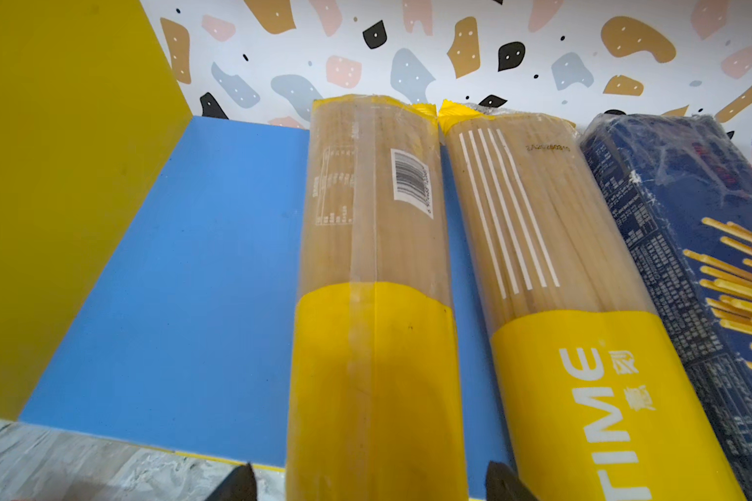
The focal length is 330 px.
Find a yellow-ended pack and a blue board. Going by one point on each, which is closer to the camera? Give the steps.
Yellow-ended pack: pixel (620, 460), depth ≈ 10.9 cm
Blue board: pixel (168, 372), depth ≈ 15.5 cm
Depths: 10.9 < 15.5
Answer: yellow-ended pack
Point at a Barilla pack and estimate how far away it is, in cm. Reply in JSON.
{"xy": [751, 300], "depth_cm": 13.5}
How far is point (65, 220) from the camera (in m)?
0.158
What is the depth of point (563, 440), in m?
0.115
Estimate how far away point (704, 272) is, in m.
0.144
